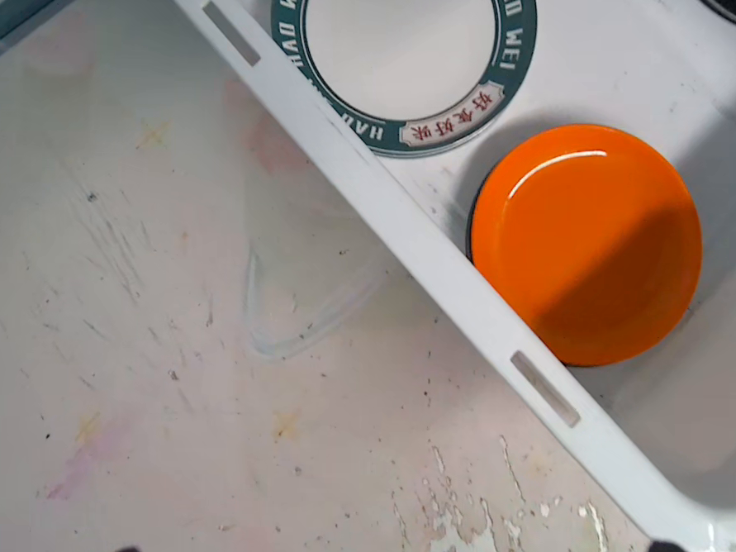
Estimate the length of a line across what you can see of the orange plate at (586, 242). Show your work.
Physical size ≈ 15.0 cm
Edge pixels: (514, 149), (673, 327)
Size in the image = √((673 − 514)² + (327 − 149)²) = 239 px
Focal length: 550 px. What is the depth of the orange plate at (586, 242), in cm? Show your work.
Depth = focal length × physical size / size in the image = 550 × 15.0 / 239 = 34.5 cm
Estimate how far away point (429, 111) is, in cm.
38.1
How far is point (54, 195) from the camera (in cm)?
40.0
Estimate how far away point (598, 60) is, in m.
0.41
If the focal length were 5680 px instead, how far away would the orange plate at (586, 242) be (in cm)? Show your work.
Depth = focal length × physical size / size in the image = 5680 × 15.0 / 239 = 356.5 cm
